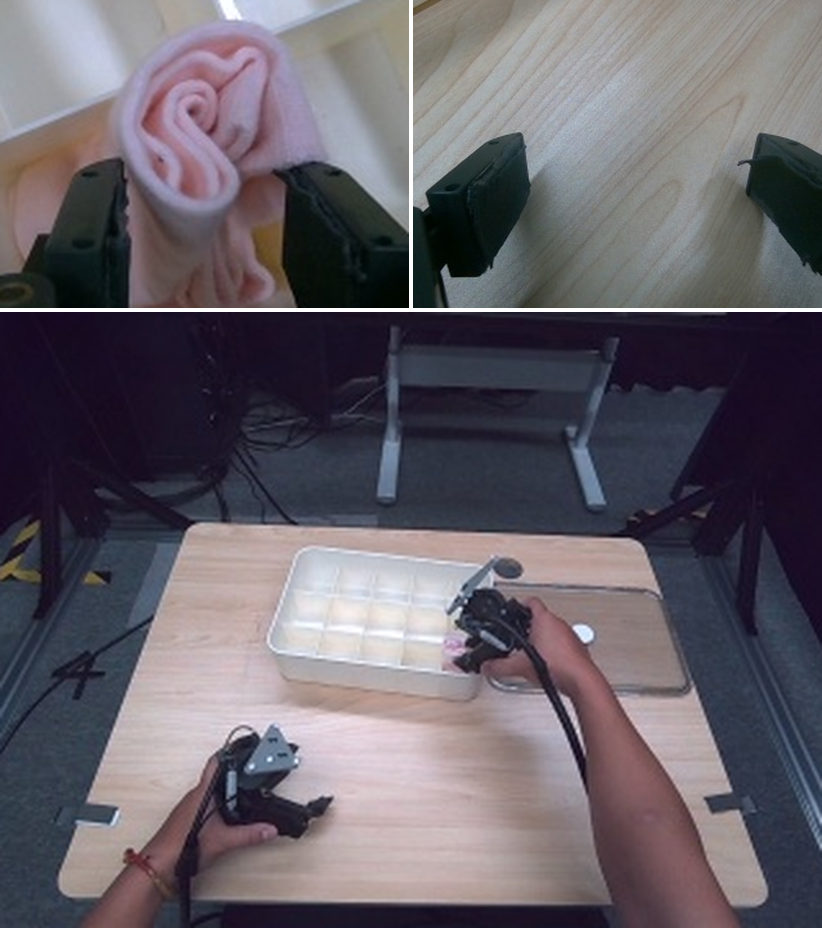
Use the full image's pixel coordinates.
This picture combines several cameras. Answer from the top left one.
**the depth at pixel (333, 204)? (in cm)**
Roughly 8.1 centimetres

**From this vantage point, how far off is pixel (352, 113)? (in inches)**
Roughly 6.8 inches

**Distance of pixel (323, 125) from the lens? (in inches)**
Roughly 6.7 inches

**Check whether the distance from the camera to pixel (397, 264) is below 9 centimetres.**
Yes

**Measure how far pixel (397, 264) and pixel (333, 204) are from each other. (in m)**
Roughly 0.014 metres

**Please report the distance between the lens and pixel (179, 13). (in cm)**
Roughly 15.5 centimetres

